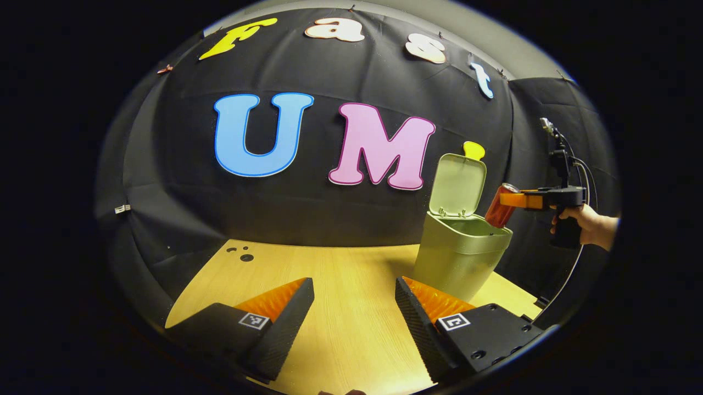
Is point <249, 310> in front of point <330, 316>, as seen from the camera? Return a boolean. True
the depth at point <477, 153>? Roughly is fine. 635 millimeters
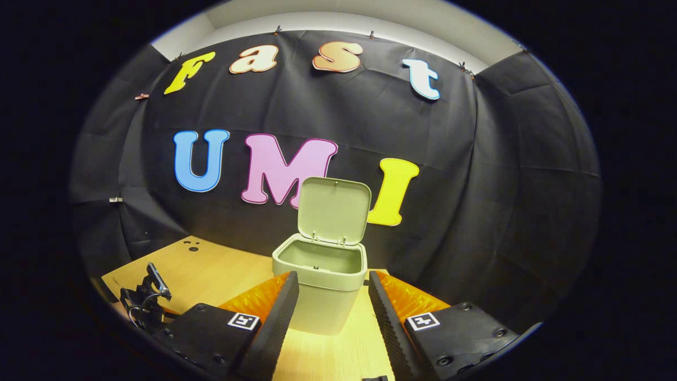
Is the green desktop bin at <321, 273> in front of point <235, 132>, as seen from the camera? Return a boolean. True
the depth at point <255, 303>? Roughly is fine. 82 millimeters
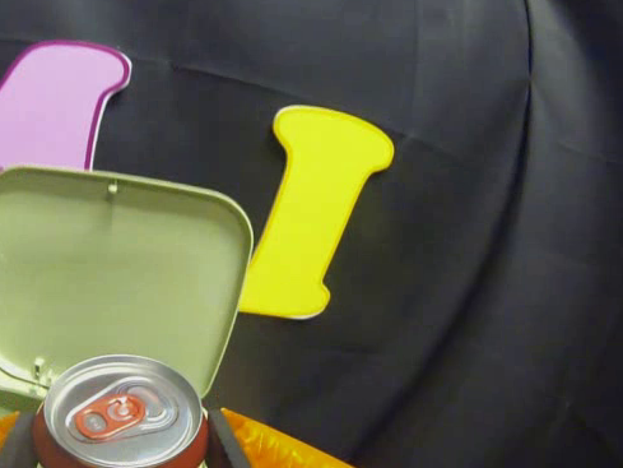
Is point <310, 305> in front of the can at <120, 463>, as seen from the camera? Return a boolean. False
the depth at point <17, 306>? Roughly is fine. 241 millimeters
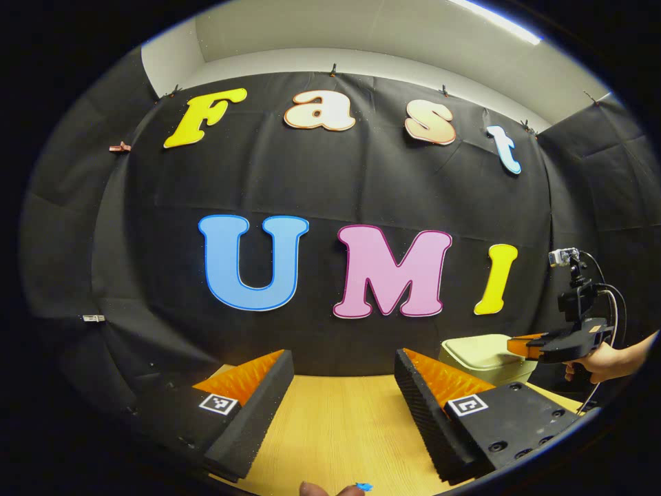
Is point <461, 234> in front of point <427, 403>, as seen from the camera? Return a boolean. False
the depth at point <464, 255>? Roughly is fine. 567 millimeters
